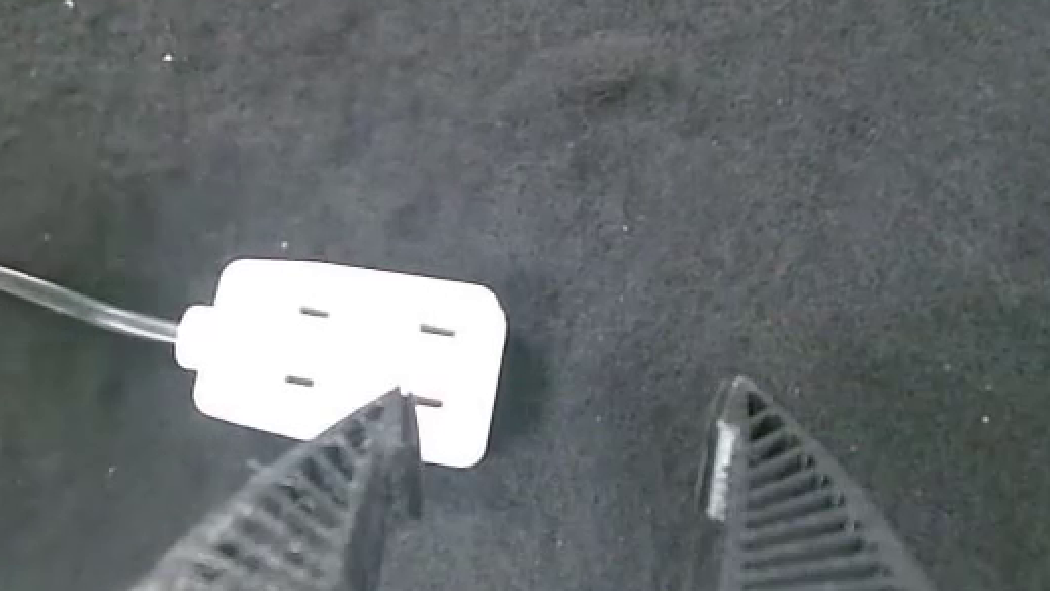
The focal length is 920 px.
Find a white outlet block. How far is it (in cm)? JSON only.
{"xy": [342, 355], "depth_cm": 15.0}
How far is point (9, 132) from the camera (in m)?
0.189
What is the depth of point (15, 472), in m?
0.175
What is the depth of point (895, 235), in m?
0.163
